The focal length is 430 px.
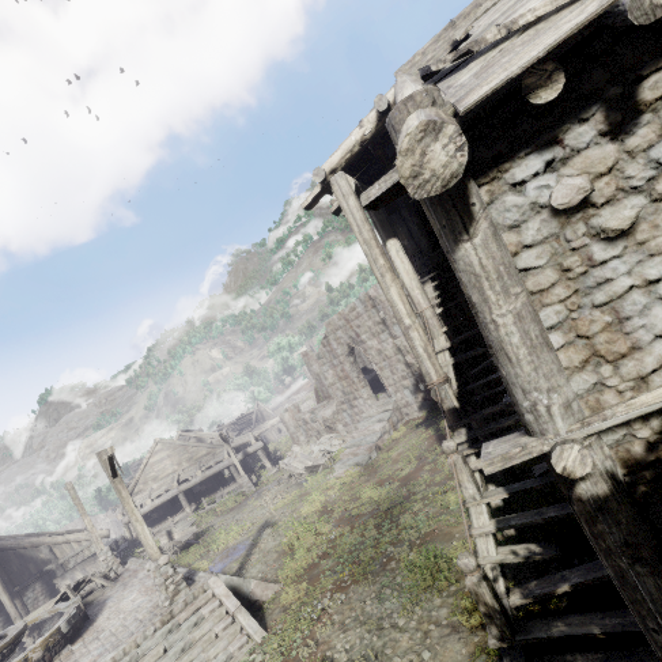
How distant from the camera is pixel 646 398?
12.2 ft

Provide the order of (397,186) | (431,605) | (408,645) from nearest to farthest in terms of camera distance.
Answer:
(397,186) → (408,645) → (431,605)

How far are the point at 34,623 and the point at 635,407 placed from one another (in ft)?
67.0

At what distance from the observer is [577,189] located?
3.81 m

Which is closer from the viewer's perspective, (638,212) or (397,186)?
(638,212)

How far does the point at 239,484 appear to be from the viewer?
104 ft

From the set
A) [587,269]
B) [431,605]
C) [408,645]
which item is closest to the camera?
[587,269]

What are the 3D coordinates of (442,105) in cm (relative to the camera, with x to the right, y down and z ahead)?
(104, -212, 433)

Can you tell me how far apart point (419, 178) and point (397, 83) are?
602 centimetres

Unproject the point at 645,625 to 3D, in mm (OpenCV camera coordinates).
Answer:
(2816, 2661, 3888)

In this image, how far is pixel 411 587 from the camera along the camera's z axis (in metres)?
9.67

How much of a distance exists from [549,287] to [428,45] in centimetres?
676

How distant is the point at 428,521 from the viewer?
1243 centimetres

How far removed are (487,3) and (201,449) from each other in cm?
3291

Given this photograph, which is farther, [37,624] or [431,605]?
[37,624]

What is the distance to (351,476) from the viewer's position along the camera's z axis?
69.3 feet

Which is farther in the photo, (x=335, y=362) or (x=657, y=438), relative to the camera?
(x=335, y=362)

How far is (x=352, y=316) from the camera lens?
25.2 m

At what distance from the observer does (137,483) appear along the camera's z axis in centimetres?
3301

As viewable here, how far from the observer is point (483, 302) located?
163 inches

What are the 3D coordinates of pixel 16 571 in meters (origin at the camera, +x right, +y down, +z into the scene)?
(-18.38, 14.08, 23.68)

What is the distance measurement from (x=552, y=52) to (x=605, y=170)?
1.05 meters

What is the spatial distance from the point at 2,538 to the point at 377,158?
3336 cm
